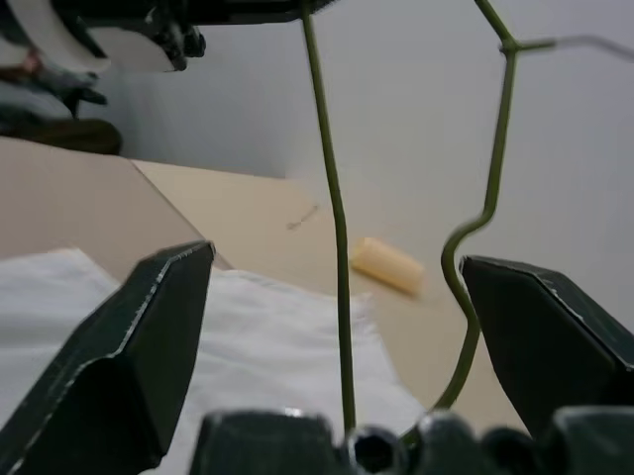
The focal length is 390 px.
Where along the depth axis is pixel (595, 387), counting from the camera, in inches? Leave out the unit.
2.4
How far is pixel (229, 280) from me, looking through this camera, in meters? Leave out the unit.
0.481
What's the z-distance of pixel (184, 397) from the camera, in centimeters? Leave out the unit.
7.7
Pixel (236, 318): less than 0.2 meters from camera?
No.
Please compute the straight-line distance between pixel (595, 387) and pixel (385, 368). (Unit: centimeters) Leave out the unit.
41.9
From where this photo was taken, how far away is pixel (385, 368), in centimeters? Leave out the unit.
45.4
